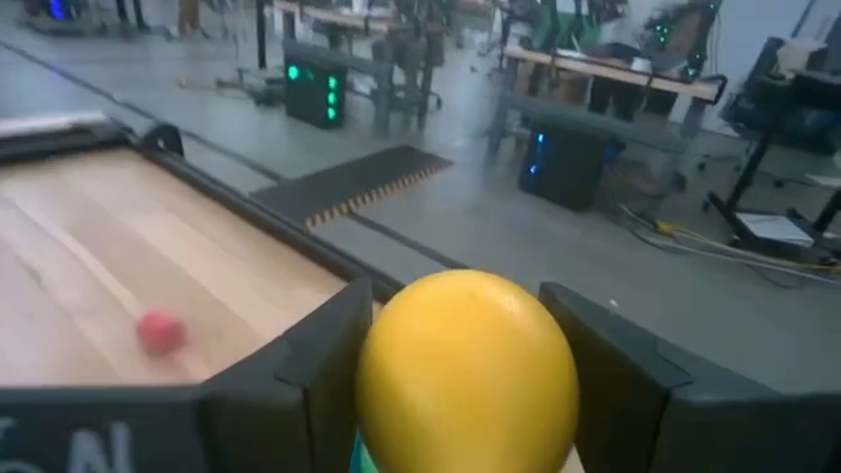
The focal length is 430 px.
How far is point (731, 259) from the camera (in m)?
2.37
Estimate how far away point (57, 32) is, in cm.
443.2
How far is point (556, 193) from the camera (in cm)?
274.4
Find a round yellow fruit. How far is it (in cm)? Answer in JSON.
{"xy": [468, 381], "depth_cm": 7.3}
